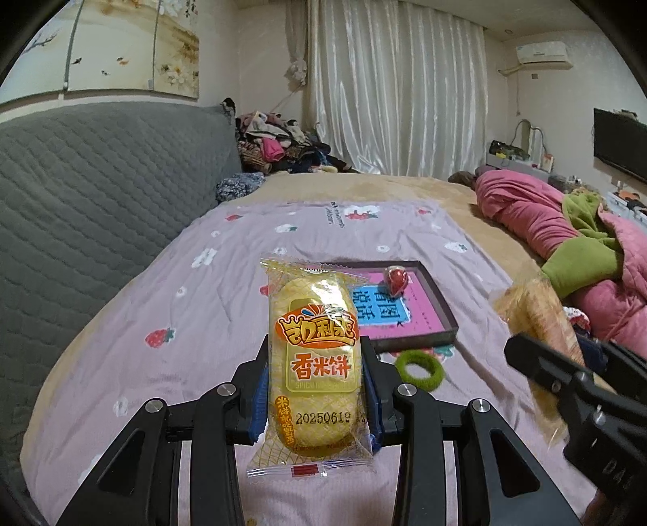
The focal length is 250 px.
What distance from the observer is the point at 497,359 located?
1.082ft

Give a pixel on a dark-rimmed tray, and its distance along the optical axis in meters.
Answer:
(443, 320), 0.427 meters

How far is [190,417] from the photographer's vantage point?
0.067m

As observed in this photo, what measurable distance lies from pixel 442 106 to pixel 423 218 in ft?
7.915

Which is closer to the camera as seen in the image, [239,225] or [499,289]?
[499,289]

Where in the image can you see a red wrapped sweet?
(396, 280)

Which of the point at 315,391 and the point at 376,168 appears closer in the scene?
the point at 315,391

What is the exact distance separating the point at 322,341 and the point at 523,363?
0.346ft

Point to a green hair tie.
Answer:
(419, 370)

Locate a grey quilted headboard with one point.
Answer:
(101, 194)

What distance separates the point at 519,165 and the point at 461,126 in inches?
33.49

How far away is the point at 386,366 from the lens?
95 mm

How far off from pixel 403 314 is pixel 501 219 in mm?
767

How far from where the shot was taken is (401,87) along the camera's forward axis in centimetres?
203.7

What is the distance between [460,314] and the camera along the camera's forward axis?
0.441m

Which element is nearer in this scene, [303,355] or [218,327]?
[303,355]

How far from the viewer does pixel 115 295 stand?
0.517 m

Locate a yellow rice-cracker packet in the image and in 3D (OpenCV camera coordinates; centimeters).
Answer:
(313, 308), at (-0.3, 1.4, 11.1)

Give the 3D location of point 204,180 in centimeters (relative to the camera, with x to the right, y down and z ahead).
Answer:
(-58.3, -48.9, 109.7)

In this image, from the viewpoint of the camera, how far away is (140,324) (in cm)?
41.0

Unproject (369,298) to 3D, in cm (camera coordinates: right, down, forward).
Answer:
(10.2, 4.3, 50.0)

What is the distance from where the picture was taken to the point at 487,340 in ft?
1.211
